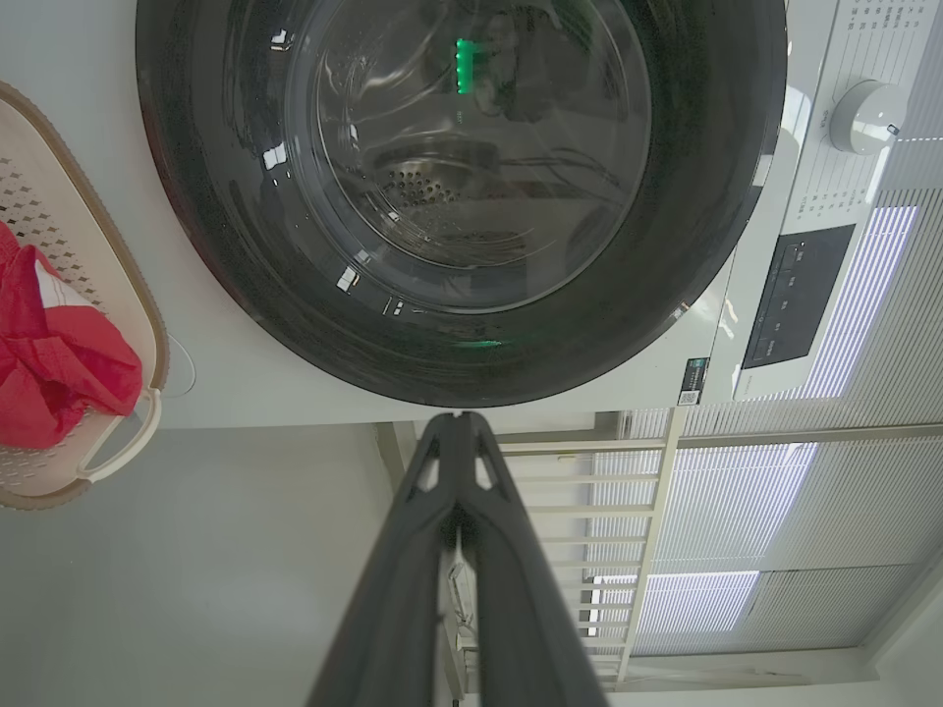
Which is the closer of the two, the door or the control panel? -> The door.
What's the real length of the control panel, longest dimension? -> Approx. 15.1 cm.
